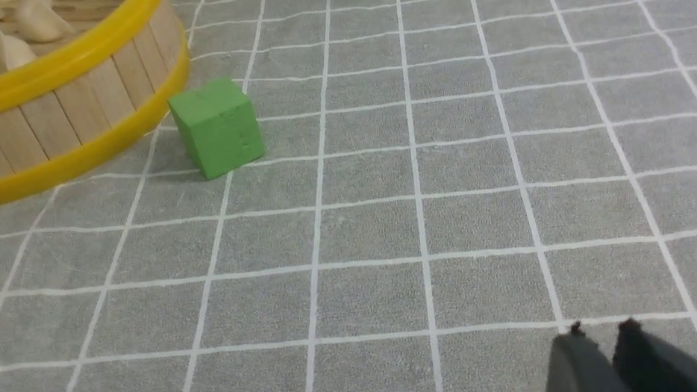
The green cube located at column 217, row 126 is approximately 1.6 in in width.
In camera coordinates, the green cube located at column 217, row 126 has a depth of 13.4 in.
